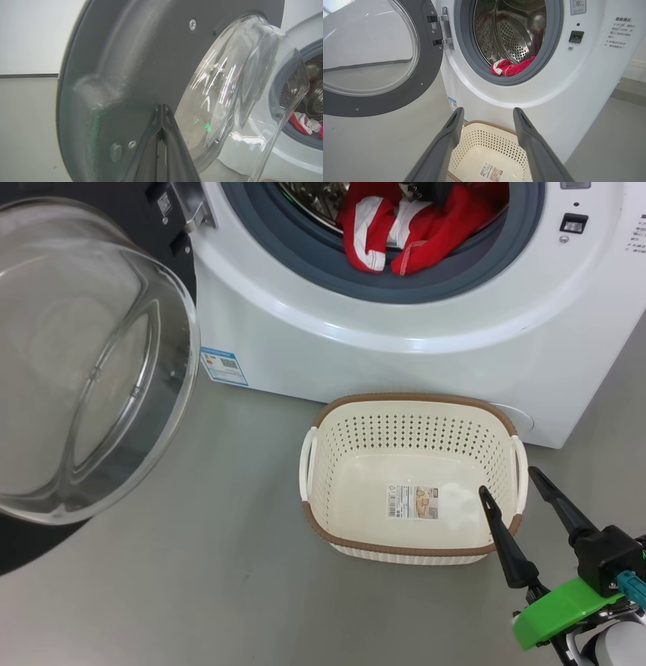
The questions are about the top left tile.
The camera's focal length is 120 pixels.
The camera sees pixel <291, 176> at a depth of 39 centimetres.
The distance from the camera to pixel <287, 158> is 40 centimetres.
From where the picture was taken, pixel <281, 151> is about 40 centimetres away.
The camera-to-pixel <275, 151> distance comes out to 41 centimetres.
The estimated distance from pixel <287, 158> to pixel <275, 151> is 4 centimetres.
